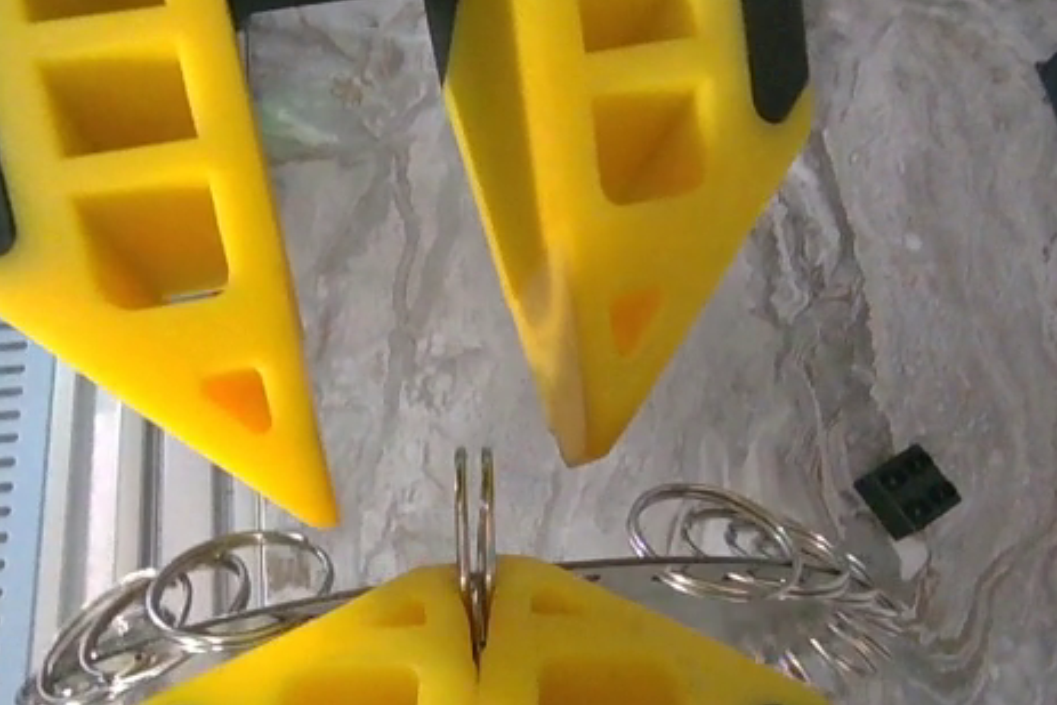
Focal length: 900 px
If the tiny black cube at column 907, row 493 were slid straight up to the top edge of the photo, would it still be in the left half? No.
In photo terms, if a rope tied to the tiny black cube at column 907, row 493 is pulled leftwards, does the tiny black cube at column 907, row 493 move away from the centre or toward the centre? Toward the centre.
